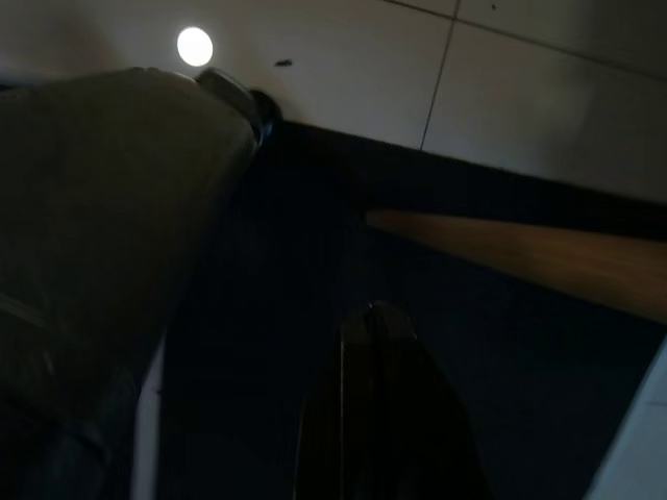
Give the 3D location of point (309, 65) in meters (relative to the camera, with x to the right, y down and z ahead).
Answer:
(-0.032, -0.226, 0.528)

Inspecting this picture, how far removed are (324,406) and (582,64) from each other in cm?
63.3

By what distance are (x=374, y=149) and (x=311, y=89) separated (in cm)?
11.4

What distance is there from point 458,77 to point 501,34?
7.6 centimetres

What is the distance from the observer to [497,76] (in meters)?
0.55

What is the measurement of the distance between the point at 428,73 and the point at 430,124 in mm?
64

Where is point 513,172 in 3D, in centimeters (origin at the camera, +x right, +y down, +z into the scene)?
(24.7, -10.1, 58.3)

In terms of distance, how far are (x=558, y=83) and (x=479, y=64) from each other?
0.358ft

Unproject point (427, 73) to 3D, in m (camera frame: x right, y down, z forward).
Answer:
(0.120, -0.221, 0.540)

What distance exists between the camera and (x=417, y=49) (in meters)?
0.53

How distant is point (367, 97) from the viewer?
542 millimetres

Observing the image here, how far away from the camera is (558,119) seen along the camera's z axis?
56.4cm

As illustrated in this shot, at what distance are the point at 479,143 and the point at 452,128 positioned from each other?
0.140ft

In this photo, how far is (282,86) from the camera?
531 millimetres

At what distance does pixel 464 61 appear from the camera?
54.0 centimetres

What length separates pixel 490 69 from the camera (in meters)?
0.54

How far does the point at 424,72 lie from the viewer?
540mm

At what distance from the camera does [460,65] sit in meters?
0.54
